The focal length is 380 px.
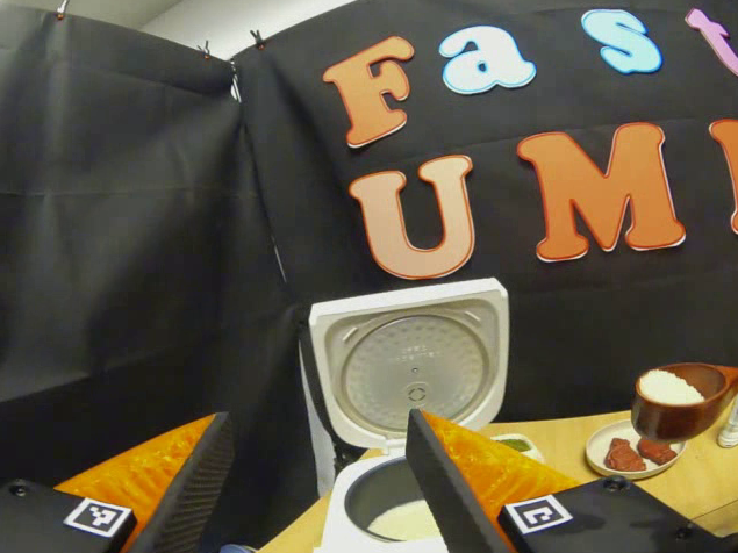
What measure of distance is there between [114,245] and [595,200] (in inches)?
39.51

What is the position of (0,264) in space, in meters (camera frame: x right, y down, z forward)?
(-0.597, -0.018, 0.384)

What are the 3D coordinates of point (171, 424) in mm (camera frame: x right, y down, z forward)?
(-420, 378, 672)

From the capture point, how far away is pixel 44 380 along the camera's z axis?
431 mm

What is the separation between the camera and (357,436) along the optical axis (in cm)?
48.5

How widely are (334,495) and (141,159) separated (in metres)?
0.841

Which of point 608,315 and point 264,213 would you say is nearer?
point 608,315

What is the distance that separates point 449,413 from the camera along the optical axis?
476 mm

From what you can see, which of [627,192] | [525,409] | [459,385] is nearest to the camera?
[459,385]

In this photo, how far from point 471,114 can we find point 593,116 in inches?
11.76

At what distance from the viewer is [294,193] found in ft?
3.427

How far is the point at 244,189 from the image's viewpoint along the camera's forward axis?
1.017 m

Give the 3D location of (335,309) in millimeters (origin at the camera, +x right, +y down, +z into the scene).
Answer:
(-39, 44, 430)

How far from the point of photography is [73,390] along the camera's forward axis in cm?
48.2

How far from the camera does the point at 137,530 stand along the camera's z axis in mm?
56

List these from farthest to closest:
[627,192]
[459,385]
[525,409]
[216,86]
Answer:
[216,86]
[525,409]
[627,192]
[459,385]

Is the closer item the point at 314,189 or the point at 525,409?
the point at 525,409

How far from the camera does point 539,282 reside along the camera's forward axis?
771 mm

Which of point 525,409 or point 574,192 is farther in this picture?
point 525,409

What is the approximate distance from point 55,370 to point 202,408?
380 mm

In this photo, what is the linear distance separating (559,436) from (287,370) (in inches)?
30.93

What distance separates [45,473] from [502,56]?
1406mm

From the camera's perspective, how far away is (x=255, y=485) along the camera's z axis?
0.888 m
